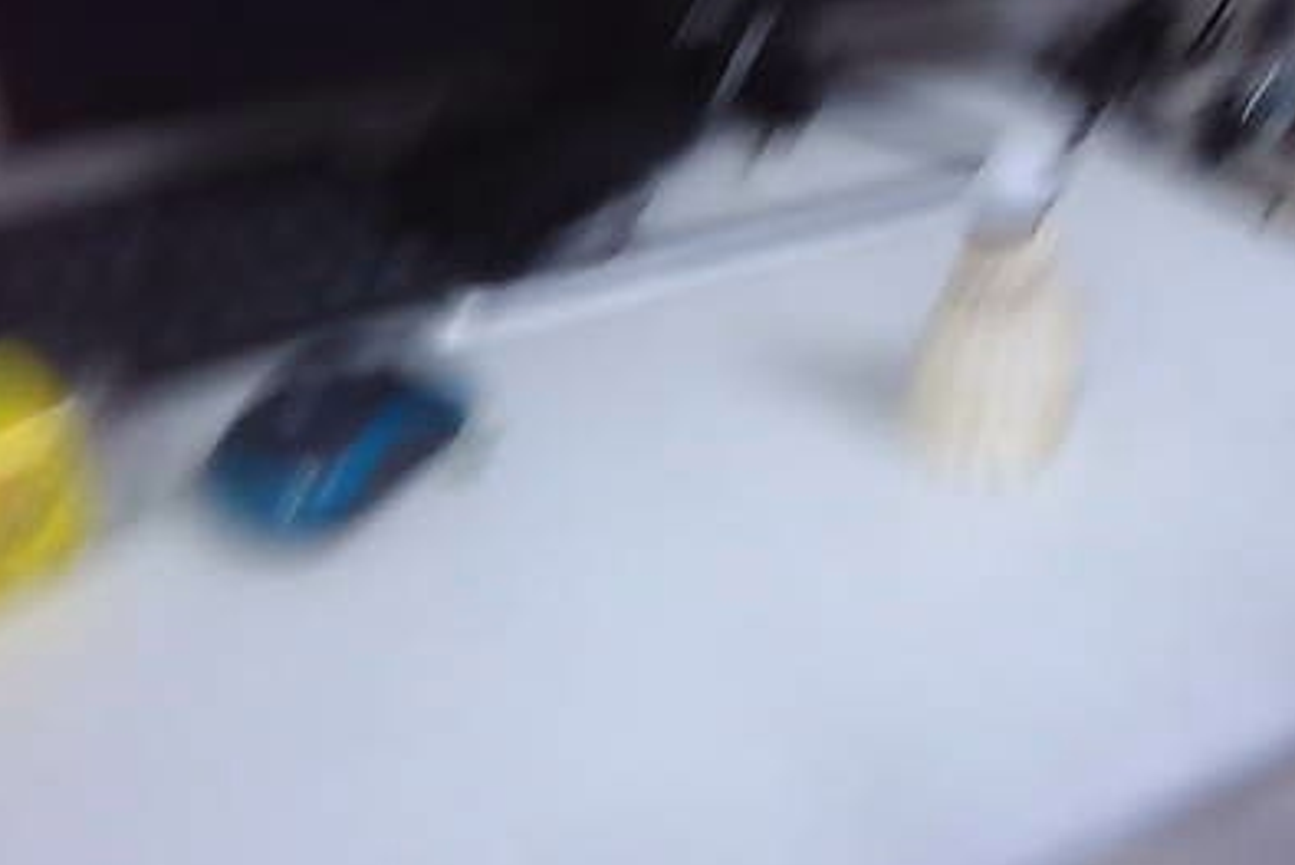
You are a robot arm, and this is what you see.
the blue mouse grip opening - 2 inches
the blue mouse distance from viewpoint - 19 inches
